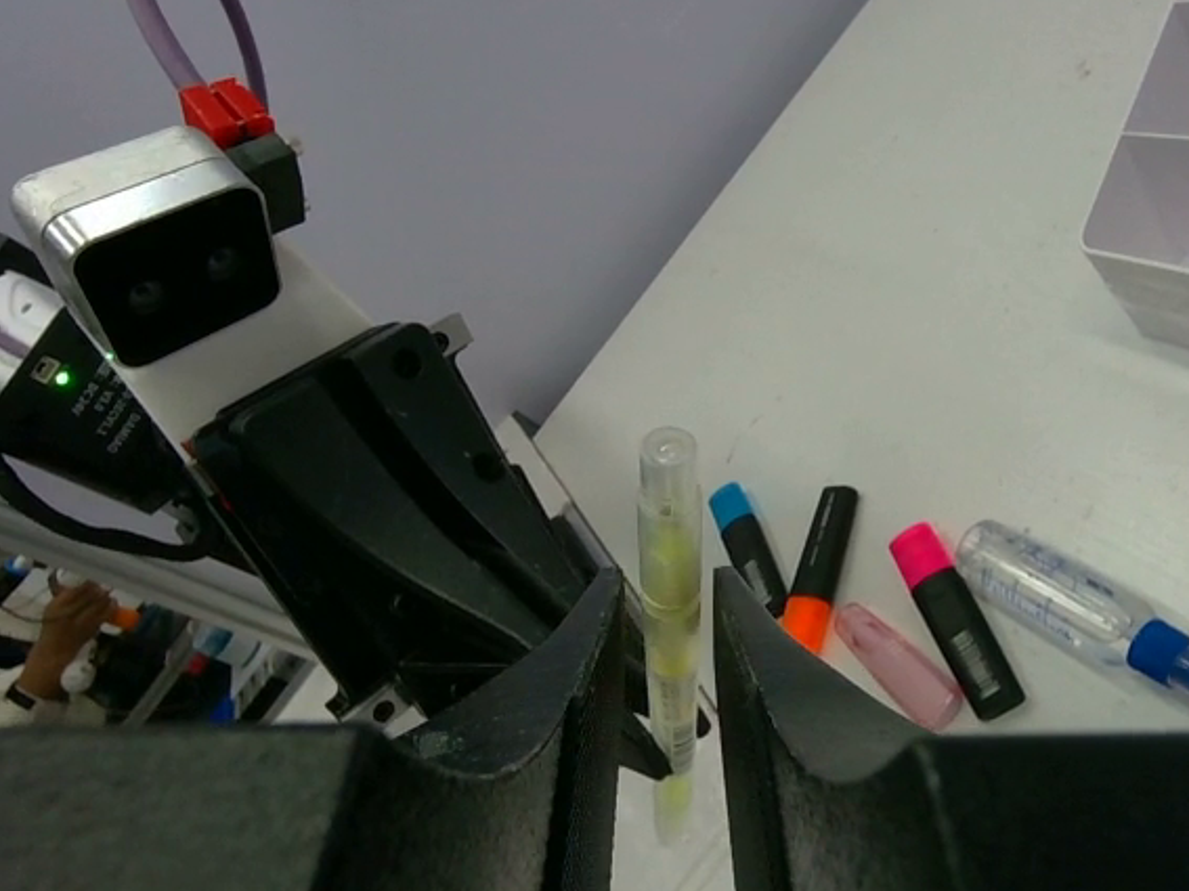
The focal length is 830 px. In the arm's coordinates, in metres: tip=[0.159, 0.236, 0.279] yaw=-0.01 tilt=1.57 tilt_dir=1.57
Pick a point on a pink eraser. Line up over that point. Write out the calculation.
Pink eraser: at (911, 680)
Where the gripper would land: (1172, 854)
Error right in the image ≈ -0.084 m
Error up in the image ≈ 0.090 m
Image right, in the arm's axes = (cos(yaw), sin(yaw)) = (cos(-0.01), sin(-0.01)) = (1.000, -0.010)
Image up, in the arm's axes = (-sin(yaw), cos(yaw)) = (0.010, 1.000)
Move = error right × image right + error up × image up = -0.084 × (1.000, -0.010) + 0.090 × (0.010, 1.000) = (-0.083, 0.091) m
New position = tip + move = (0.159, 0.236) + (-0.083, 0.091) = (0.076, 0.327) m
Distance to move = √((-0.083)² + 0.091²) = 0.123 m
Lined up before moving (within 0.02 m)? 0.123 ≥ 0.02, so no
